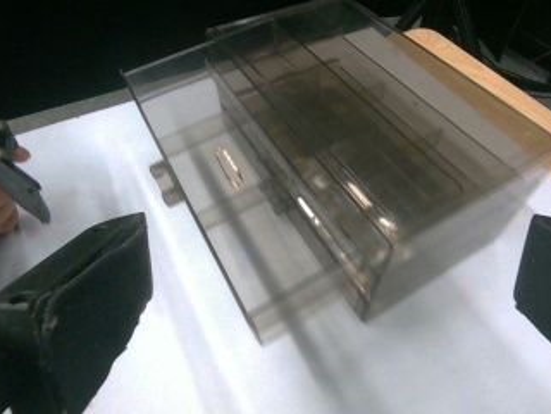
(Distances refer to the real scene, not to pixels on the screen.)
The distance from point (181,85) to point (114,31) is 1079 mm.
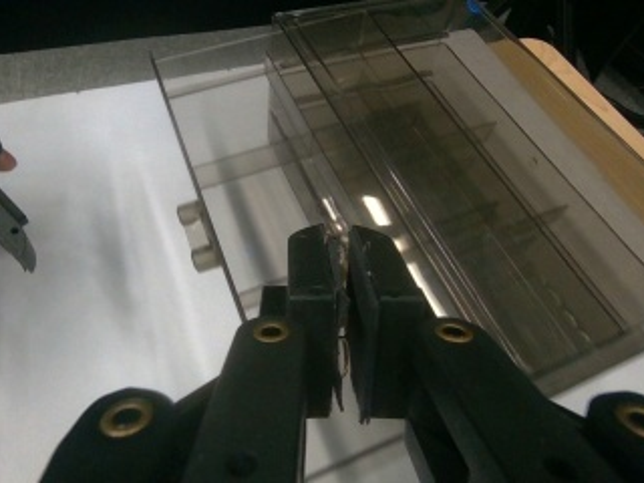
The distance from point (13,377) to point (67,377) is 29 mm.
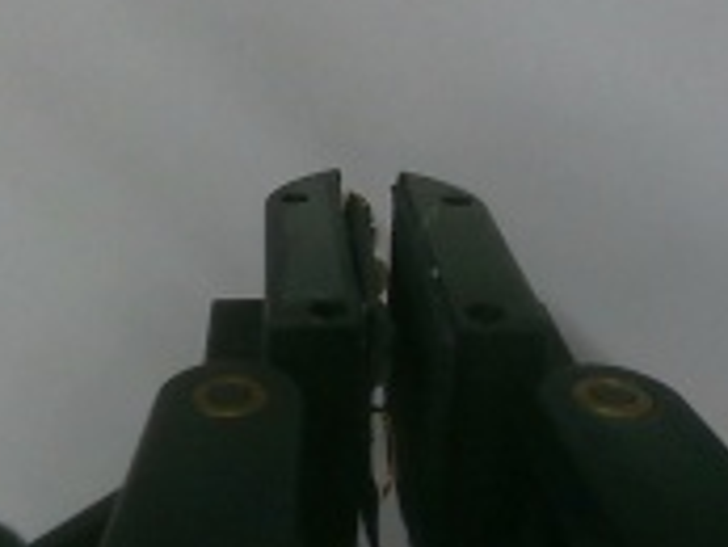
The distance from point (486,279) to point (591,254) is 65 mm.
